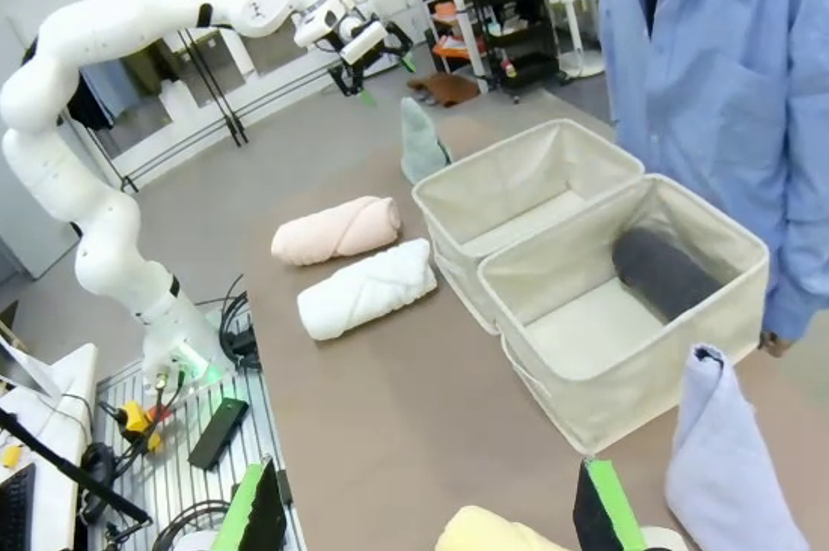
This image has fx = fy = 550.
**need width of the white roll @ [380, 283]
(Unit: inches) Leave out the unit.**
3.4

